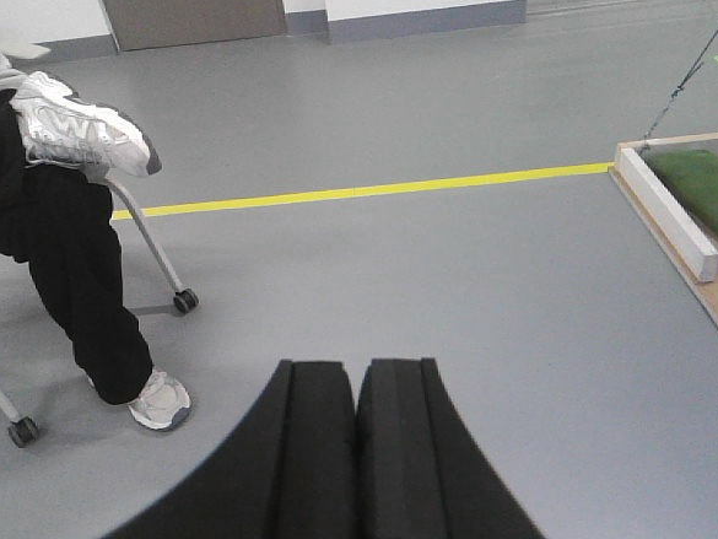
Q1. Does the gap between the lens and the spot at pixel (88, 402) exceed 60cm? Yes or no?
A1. Yes.

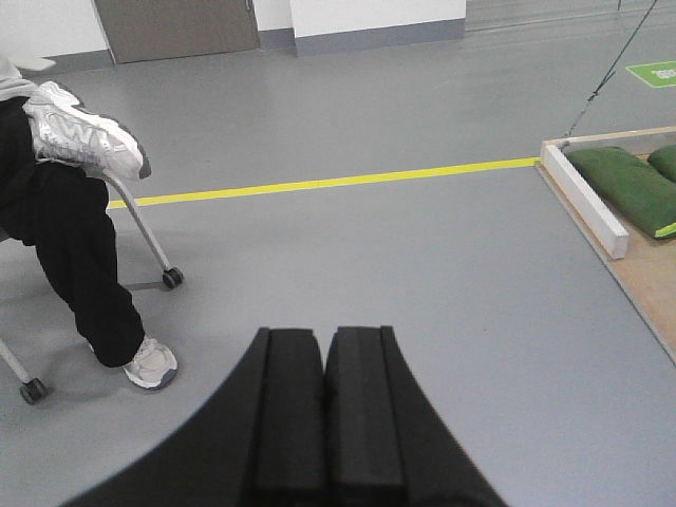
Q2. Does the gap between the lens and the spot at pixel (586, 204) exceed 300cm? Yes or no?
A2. No.

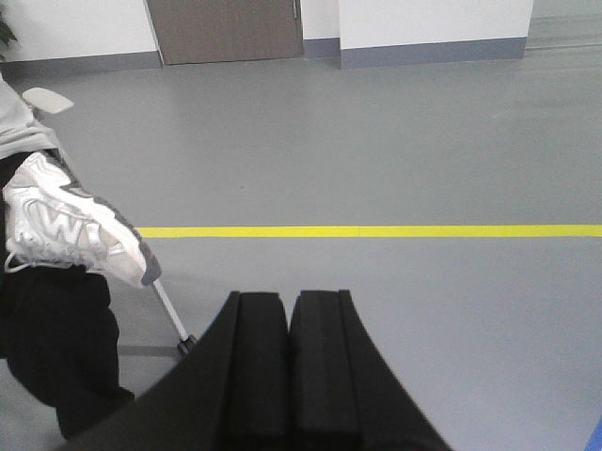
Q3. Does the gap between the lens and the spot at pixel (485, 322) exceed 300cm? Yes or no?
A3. No.

